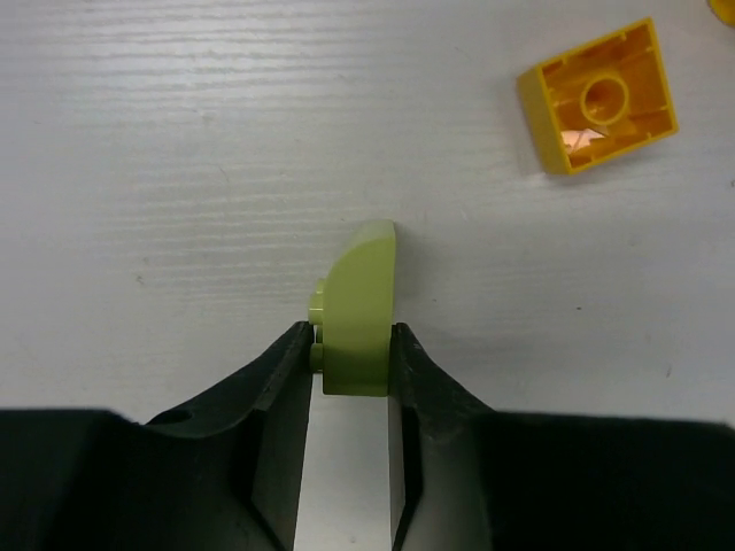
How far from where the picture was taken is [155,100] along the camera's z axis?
0.145 metres

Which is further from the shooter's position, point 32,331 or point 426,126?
point 32,331

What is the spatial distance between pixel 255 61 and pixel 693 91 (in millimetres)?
139

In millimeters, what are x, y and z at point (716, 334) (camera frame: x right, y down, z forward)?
(128, 19, 160)

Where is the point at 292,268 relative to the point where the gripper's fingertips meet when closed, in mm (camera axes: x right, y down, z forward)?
(-19, -22, 9)

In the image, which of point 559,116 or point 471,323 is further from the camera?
point 471,323

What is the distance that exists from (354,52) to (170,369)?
5.09 inches

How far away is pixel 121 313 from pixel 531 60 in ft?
0.542

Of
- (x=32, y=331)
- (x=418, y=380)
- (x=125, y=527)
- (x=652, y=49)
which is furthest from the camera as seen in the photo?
(x=32, y=331)

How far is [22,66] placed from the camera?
14.4cm

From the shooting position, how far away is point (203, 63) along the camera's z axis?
0.142 metres

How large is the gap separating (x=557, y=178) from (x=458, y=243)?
0.127ft

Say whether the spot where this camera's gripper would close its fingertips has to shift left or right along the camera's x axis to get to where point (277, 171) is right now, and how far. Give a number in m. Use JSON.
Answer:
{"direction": "left", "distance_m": 0.023}

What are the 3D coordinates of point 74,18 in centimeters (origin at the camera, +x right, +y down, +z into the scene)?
(-9.1, -8.3, 14.0)

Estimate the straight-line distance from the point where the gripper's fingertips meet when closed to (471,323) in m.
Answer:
0.046

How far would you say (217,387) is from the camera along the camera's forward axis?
0.300 ft

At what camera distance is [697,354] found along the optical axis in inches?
6.38

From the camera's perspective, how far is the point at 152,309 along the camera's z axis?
0.163 metres

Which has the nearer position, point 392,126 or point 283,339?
point 283,339

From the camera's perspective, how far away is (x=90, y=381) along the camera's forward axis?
171mm

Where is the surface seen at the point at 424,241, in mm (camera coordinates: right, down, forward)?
(21, -14, 154)

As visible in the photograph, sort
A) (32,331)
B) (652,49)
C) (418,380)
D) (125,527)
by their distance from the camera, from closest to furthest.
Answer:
(125,527) → (418,380) → (652,49) → (32,331)

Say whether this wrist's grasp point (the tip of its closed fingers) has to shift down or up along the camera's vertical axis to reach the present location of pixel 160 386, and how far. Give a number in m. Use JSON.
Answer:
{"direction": "down", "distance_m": 0.023}

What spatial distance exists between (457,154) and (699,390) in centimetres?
12.7

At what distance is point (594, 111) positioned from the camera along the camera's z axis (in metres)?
0.126

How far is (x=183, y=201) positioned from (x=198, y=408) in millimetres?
95

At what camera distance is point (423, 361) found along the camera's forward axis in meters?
0.108
